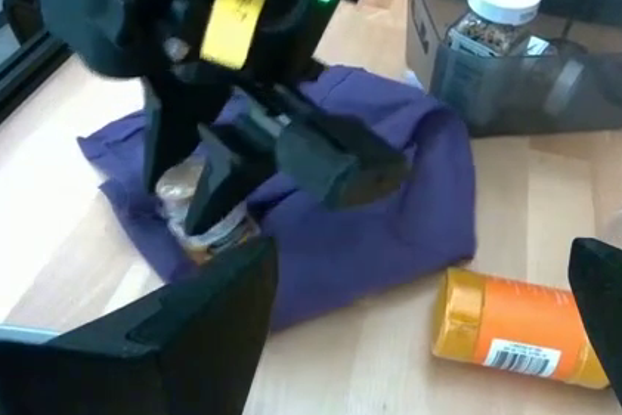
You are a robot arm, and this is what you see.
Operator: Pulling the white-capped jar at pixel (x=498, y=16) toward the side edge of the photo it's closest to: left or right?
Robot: right
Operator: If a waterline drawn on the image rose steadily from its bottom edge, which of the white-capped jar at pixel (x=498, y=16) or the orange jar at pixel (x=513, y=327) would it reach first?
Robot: the orange jar
